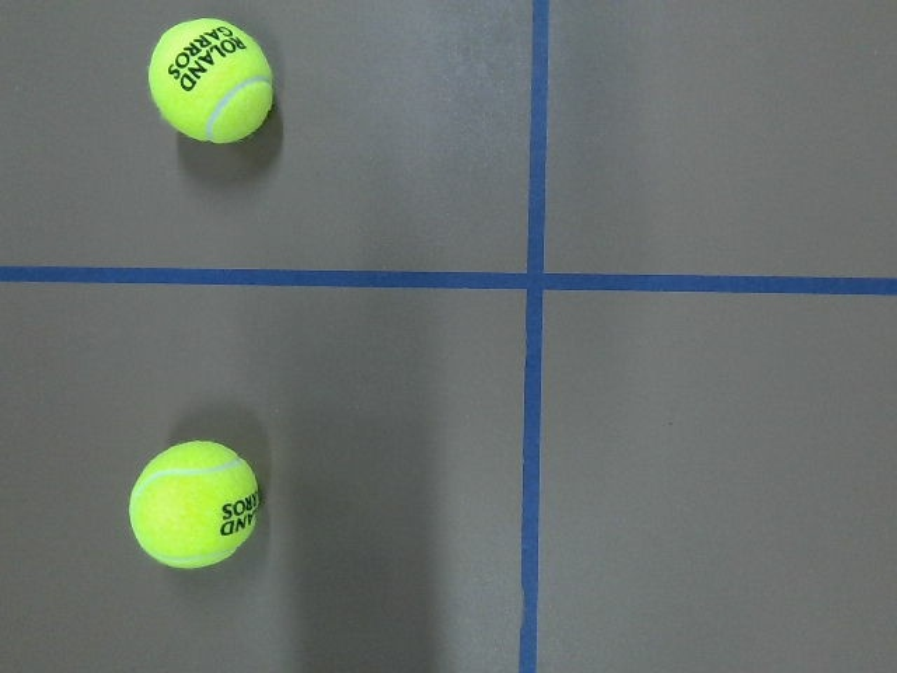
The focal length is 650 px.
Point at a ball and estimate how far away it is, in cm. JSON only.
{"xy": [194, 494], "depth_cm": 33.9}
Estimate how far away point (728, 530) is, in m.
0.381
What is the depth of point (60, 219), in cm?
42.0
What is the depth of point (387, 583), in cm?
39.1
